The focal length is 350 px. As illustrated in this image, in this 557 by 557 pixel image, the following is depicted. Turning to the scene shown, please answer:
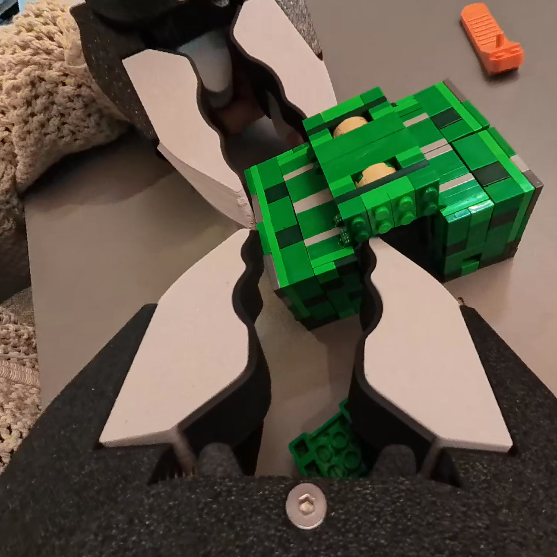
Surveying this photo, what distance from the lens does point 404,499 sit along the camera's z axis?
0.050 metres

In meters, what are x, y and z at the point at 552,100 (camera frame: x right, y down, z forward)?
(0.146, -0.095, 0.168)

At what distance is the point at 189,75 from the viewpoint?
0.500 ft

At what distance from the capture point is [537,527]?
0.049 m

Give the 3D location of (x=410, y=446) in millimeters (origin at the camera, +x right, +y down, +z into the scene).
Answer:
(25, 31, 64)

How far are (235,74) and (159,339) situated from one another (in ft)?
0.529

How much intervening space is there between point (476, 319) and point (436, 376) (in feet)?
0.077

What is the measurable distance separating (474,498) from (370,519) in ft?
0.052

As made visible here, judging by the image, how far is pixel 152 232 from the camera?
0.777 ft

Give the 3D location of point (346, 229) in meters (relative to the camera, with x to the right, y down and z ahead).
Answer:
(0.025, -0.018, 0.124)

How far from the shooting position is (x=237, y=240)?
0.122 meters

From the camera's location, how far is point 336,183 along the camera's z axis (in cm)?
11.6

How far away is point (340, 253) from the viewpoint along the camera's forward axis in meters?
0.122

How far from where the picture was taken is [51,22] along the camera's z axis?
24.2 cm

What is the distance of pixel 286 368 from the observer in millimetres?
163
